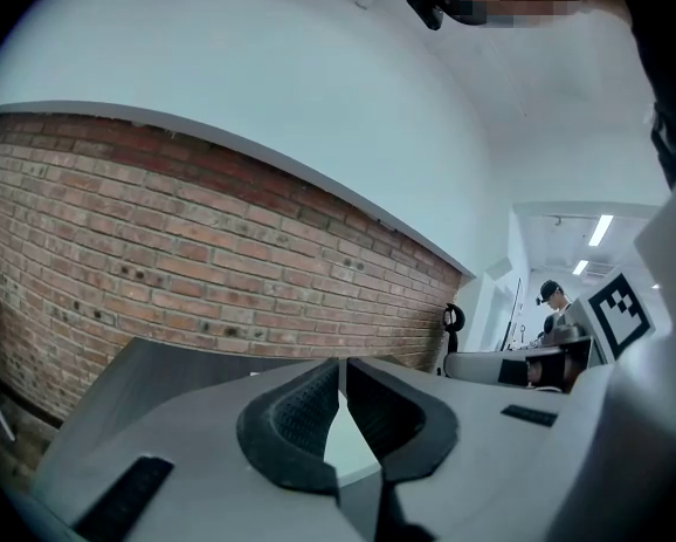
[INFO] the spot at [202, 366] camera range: 42.9 cm
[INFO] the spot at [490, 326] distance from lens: 163.1 cm
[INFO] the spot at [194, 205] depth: 45.0 cm
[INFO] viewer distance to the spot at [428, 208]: 78.0 cm
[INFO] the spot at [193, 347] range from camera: 48.0 cm
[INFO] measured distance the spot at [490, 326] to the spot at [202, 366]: 253.5 cm
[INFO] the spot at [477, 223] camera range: 112.8 cm
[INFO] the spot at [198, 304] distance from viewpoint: 48.5 cm
